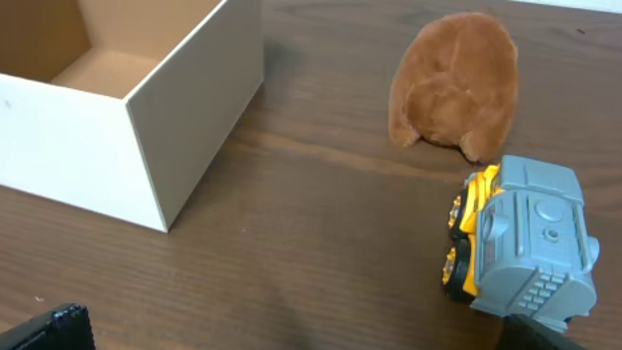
Sweeping your gaze down the frame from its upper edge, which would you notice first, the toy truck or the orange toy?
the orange toy

Flicking between left and right images of a stereo camera here, which would appear to jump less: the toy truck or the orange toy?
the orange toy

Which side of the photo, bottom or top, should a crop start from so that the toy truck disappears before the orange toy?
bottom

Would a small rightward shift of the gripper, as seen by the wrist camera, take it toward or away from the toy truck?
toward

